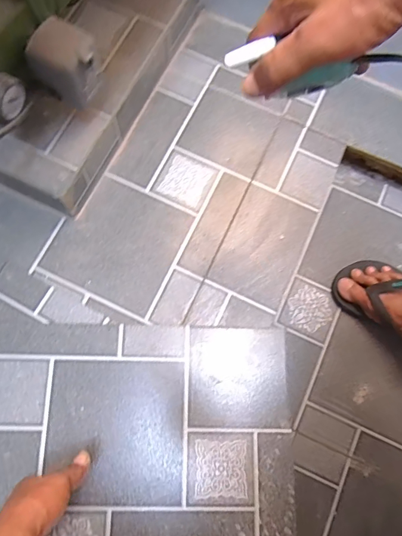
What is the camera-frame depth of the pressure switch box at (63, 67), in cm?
53.0
